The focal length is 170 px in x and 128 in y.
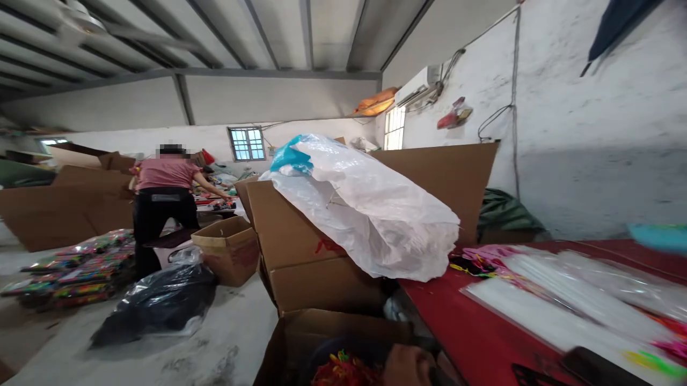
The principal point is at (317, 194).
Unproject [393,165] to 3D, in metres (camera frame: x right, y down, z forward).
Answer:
(0.311, -0.156, 0.694)

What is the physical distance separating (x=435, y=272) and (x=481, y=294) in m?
0.35

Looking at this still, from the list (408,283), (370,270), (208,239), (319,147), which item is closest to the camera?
(319,147)

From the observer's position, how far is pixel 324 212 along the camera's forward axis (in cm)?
44.8

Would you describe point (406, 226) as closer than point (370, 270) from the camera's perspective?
Yes

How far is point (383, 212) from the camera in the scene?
0.853 ft

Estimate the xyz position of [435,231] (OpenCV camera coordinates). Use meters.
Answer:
(0.205, 0.086, 0.293)

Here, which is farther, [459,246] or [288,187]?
[459,246]

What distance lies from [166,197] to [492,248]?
1950 mm

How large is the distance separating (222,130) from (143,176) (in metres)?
3.10

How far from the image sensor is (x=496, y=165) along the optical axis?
4.523ft

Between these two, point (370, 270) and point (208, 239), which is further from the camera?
point (208, 239)

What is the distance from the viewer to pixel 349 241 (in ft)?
1.47

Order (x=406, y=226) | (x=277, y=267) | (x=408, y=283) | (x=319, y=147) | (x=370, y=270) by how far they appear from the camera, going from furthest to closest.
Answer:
(x=277, y=267)
(x=408, y=283)
(x=370, y=270)
(x=406, y=226)
(x=319, y=147)

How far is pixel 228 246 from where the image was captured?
111.4cm

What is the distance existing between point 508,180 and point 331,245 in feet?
5.43

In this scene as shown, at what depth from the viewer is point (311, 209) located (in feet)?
1.49

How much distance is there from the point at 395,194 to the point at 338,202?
0.527 ft

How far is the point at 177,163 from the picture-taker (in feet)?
4.34

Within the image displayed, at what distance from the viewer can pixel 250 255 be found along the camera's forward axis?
141.0 cm

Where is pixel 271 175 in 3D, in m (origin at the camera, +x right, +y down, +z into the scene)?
(-0.156, -0.086, 0.588)

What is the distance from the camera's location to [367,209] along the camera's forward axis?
283 mm

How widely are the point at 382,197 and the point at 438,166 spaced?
58.9cm
